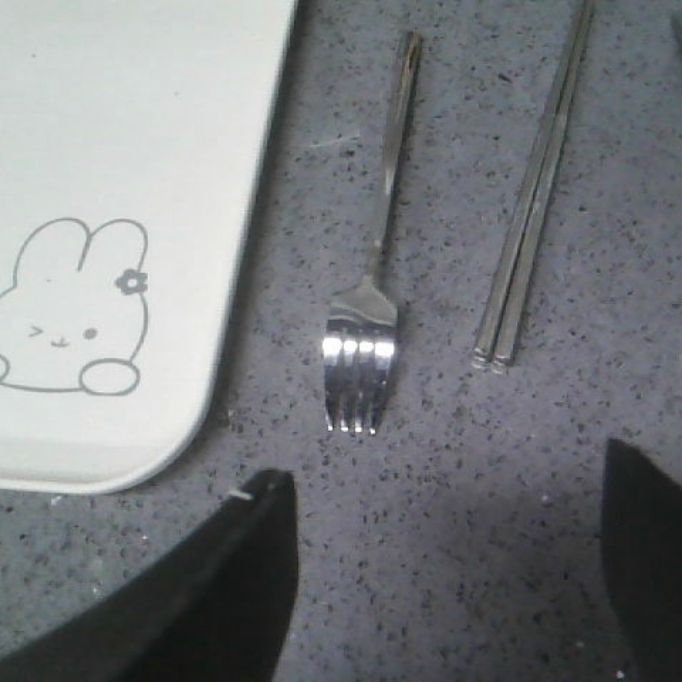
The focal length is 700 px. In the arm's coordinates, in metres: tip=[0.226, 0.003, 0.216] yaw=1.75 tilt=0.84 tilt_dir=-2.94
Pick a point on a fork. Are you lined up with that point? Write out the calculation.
Fork: pixel (361, 333)
Spot straight below the gripper: (467, 595)
Offset right in the image ≈ -0.034 m
Offset up in the image ≈ 0.086 m
Image right, in the arm's axes = (cos(yaw), sin(yaw)) = (cos(1.75), sin(1.75)) = (-0.178, 0.984)
Image up, in the arm's axes = (-sin(yaw), cos(yaw)) = (-0.984, -0.178)
Move = offset right · image right + offset up · image up = -0.034 · (-0.178, 0.984) + 0.086 · (-0.984, -0.178) = (-0.079, -0.049) m
Target = tip + move = (0.226, 0.003) + (-0.079, -0.049) = (0.147, -0.046) m
Distance to move = √((-0.079)² + (-0.049)²) = 0.093 m
Lined up (within 0.02 m)? 0.093 ≥ 0.02, so no
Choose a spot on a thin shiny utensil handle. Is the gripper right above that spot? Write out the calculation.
Thin shiny utensil handle: pixel (408, 53)
Spot straight below the gripper: (467, 595)
Offset right in the image ≈ -0.018 m
Offset up in the image ≈ 0.224 m
Image right, in the arm's axes = (cos(yaw), sin(yaw)) = (cos(1.75), sin(1.75)) = (-0.178, 0.984)
Image up, in the arm's axes = (-sin(yaw), cos(yaw)) = (-0.984, -0.178)
Move = offset right · image right + offset up · image up = -0.018 · (-0.178, 0.984) + 0.224 · (-0.984, -0.178) = (-0.217, -0.058) m
Target = tip + move = (0.226, 0.003) + (-0.217, -0.058) = (0.009, -0.055) m
Distance to move = √((-0.217)² + (-0.058)²) = 0.225 m
Lined up (within 0.02 m)? 0.225 ≥ 0.02, so no
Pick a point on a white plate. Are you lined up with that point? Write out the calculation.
White plate: pixel (130, 112)
Spot straight below the gripper: (467, 595)
Offset right in the image ≈ -0.134 m
Offset up in the image ≈ 0.192 m
Image right, in the arm's axes = (cos(yaw), sin(yaw)) = (cos(1.75), sin(1.75)) = (-0.178, 0.984)
Image up, in the arm's axes = (-sin(yaw), cos(yaw)) = (-0.984, -0.178)
Move = offset right · image right + offset up · image up = -0.134 · (-0.178, 0.984) + 0.192 · (-0.984, -0.178) = (-0.165, -0.166) m
Target = tip + move = (0.226, 0.003) + (-0.165, -0.166) = (0.061, -0.163) m
Distance to move = √((-0.165)² + (-0.166)²) = 0.234 m
Lined up (within 0.02 m)? 0.234 ≥ 0.02, so no
